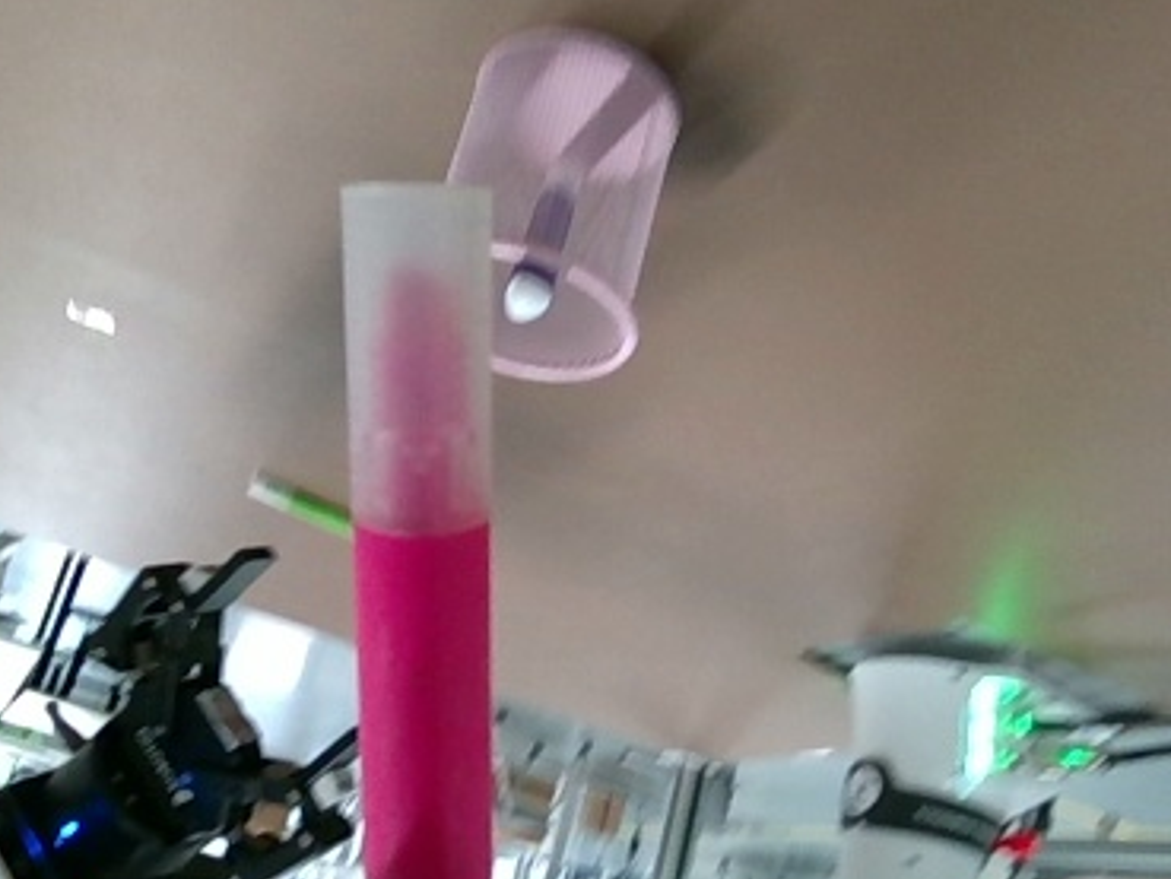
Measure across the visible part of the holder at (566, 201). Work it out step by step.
True span ≈ 13.1 cm
Edges: (517, 379), (588, 30)
Apparent span = √((588 − 517)² + (379 − 30)²) = 356 px
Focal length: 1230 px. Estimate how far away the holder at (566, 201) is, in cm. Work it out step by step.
Depth = focal length × true span ÷ apparent span = 1230 × 13.1 ÷ 356 = 45.3 cm
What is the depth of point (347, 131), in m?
0.523
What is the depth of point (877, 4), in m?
0.389
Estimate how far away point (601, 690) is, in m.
1.358
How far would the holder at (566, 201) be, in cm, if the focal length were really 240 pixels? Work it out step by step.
Depth = focal length × true span ÷ apparent span = 240 × 13.1 ÷ 356 = 8.8 cm
